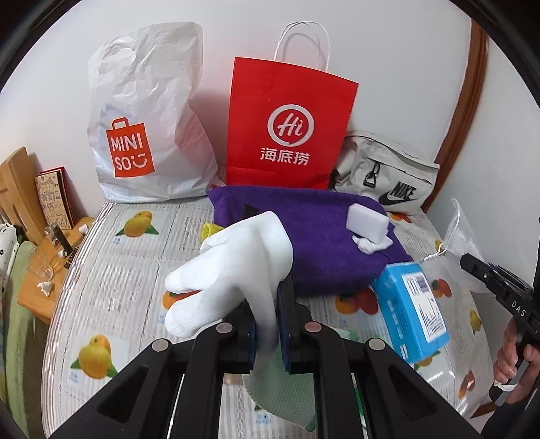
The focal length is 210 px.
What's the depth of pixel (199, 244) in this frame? 0.321 meters
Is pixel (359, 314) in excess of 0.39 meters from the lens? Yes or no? no
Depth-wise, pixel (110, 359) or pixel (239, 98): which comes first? pixel (110, 359)
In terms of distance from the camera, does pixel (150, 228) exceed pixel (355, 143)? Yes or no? no
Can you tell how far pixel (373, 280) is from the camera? 0.301 meters
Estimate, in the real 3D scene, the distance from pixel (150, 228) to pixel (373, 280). 0.387 meters
